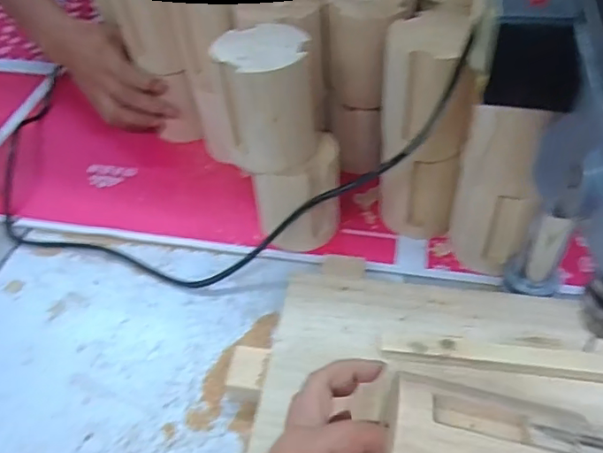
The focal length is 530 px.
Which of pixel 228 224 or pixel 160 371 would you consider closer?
pixel 160 371

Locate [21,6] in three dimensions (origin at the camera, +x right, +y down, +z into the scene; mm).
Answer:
(-352, -277, 673)

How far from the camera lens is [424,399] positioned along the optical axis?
0.274 metres

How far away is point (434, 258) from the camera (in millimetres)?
518

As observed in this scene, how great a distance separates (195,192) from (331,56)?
0.721 ft

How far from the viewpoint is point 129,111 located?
0.630 m

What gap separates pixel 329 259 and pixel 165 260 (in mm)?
170

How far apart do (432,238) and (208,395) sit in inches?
10.25

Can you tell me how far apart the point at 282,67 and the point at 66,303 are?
306 millimetres

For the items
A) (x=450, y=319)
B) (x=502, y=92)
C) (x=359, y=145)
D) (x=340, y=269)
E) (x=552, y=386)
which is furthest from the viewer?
(x=359, y=145)

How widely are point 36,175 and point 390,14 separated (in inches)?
17.53

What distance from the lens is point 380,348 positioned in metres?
0.414

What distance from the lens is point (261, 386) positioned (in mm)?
409

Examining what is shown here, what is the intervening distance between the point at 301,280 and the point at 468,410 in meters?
0.223

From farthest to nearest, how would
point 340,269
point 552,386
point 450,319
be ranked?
point 340,269 → point 450,319 → point 552,386

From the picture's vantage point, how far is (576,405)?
370 millimetres

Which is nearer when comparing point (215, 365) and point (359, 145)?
point (215, 365)

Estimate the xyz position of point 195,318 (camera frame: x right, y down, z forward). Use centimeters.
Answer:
(-9.6, 8.4, 48.7)

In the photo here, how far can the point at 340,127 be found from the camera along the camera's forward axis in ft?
1.839

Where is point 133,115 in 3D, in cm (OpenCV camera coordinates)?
(-19.9, -13.2, 63.4)

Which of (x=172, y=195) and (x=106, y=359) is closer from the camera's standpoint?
(x=106, y=359)

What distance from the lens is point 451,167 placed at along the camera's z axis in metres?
0.471

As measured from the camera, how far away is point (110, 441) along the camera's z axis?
41.3 centimetres
